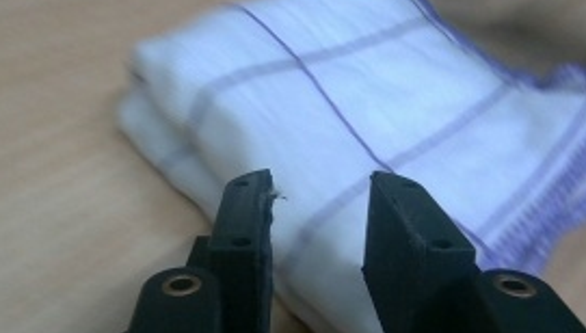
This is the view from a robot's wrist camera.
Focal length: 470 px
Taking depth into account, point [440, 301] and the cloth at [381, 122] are 3.6 in apart.
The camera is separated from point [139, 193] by 5.6 in.
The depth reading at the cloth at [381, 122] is 6.2 in.
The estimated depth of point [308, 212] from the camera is 4.5 in.
